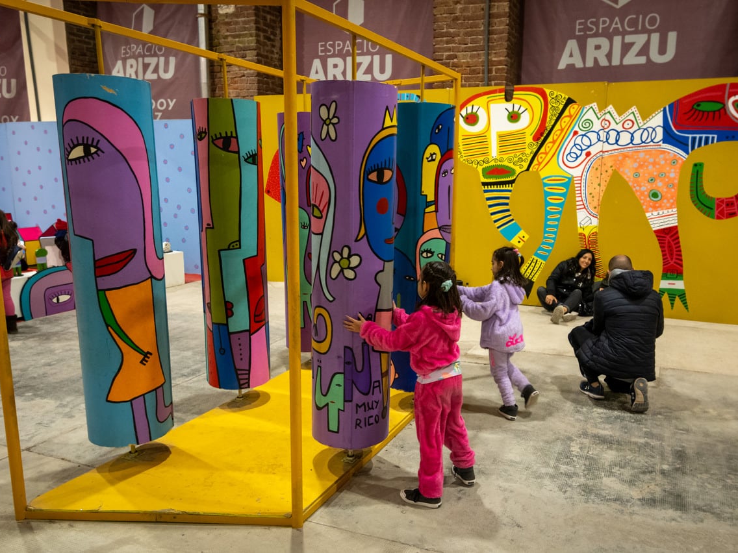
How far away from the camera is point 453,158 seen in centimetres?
449

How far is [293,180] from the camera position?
2.91 metres

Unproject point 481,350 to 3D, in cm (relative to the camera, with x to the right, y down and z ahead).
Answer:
(120, 78, 634)

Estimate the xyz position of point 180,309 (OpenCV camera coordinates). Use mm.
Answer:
(-2540, 442, 8151)

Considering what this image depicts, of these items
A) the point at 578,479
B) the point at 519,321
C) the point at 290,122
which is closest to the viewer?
the point at 290,122

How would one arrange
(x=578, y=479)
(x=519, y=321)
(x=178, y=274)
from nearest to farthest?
(x=578, y=479) → (x=519, y=321) → (x=178, y=274)

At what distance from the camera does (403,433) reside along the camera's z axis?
444 centimetres

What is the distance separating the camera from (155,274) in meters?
3.68

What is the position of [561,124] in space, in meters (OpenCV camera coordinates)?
(2.57, -2.03, 7.92)

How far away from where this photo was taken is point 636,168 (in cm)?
765

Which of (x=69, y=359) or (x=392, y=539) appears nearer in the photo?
(x=392, y=539)

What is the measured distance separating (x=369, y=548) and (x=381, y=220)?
5.77ft

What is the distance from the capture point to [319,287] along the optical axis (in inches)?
137

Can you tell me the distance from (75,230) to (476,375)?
3.71 metres

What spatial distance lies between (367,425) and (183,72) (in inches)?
397

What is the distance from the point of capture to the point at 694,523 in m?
3.26

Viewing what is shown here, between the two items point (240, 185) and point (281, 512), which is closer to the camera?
point (281, 512)

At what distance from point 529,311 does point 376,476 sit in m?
4.99

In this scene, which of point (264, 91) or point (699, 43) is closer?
point (699, 43)

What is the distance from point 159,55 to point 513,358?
31.3 ft

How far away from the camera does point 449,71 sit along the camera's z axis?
15.4 feet

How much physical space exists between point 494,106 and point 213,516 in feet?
21.8

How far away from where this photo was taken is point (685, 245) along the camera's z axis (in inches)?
297
